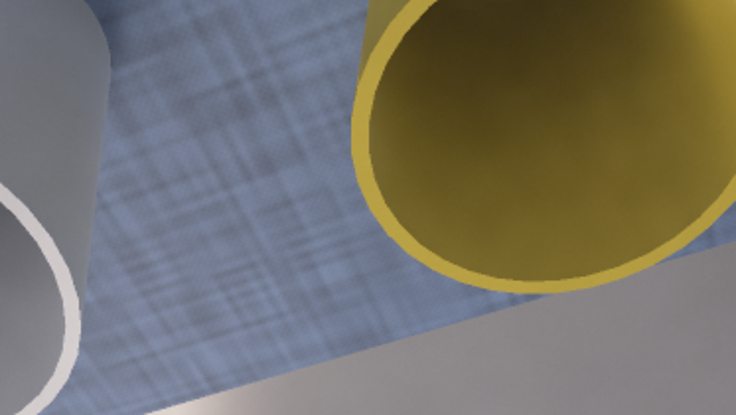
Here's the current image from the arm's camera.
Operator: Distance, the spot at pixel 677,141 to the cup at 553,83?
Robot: about 4.5 cm
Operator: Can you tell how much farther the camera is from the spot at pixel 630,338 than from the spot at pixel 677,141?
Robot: about 14.8 cm
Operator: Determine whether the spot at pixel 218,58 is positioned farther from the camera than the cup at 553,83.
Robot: yes
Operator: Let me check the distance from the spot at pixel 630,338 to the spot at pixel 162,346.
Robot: about 16.1 cm
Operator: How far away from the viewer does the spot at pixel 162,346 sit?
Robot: about 32.9 cm
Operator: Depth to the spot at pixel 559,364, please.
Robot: about 34.1 cm
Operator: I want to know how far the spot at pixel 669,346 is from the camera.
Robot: about 33.8 cm
